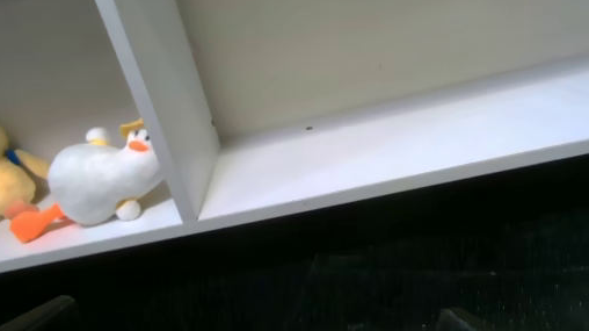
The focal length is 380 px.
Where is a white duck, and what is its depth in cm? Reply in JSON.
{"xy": [103, 175], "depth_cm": 33.5}
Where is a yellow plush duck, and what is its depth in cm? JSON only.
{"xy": [0, 185], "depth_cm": 41.4}
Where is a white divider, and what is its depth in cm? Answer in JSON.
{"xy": [137, 5], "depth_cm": 29.2}
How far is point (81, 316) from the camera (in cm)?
39.4
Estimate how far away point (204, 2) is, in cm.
40.6
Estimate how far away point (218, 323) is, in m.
0.337
